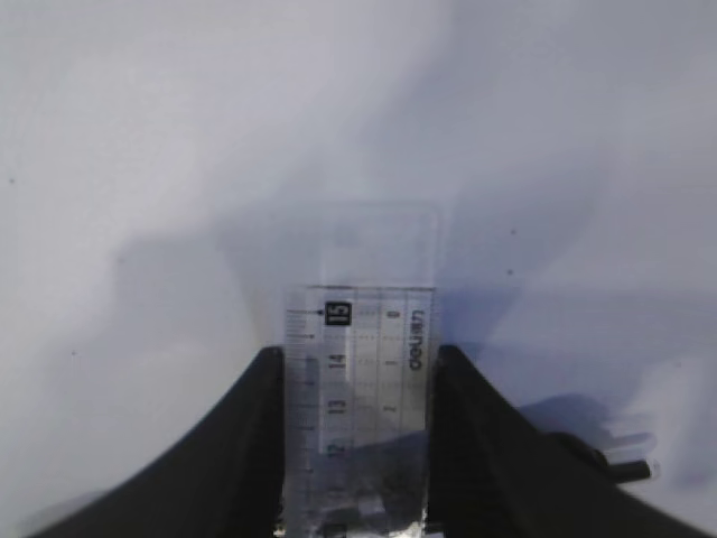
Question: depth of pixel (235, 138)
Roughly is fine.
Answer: approximately 11cm

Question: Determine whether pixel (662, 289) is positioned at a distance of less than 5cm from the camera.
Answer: no

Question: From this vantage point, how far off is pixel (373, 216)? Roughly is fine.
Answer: approximately 11cm

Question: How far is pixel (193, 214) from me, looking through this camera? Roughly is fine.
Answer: approximately 11cm

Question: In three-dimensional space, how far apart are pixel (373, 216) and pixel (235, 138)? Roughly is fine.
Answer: approximately 3cm

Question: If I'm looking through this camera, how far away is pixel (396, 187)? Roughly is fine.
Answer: approximately 11cm

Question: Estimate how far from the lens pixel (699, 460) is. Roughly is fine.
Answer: approximately 13cm

